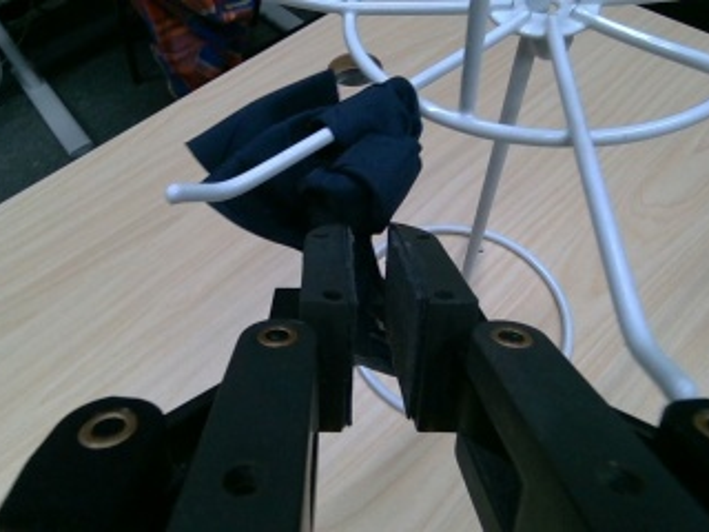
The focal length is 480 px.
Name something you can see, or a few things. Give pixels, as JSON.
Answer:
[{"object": "dark navy cloth", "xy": [342, 160]}, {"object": "rack", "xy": [574, 100]}]

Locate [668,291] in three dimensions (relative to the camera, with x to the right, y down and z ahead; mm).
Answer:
(198, 16, 310)

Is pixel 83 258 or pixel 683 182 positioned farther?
pixel 683 182

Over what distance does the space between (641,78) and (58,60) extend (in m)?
1.565

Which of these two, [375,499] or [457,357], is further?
[375,499]

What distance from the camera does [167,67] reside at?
3.082 ft

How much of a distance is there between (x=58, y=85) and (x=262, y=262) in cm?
138.3

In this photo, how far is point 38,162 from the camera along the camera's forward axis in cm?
120.3

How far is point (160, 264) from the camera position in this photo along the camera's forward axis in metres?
0.329

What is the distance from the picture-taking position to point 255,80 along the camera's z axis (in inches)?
16.86

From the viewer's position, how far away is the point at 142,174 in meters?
0.374

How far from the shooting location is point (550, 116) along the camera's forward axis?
396 mm

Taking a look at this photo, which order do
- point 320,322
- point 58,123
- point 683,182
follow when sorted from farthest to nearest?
point 58,123, point 683,182, point 320,322

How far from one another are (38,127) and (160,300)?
50.12 inches

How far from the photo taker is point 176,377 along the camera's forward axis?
11.28 inches

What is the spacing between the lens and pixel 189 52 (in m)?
0.922

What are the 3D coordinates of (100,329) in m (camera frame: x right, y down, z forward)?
(-0.165, 0.041, 0.305)

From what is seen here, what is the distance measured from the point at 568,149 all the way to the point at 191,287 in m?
0.298
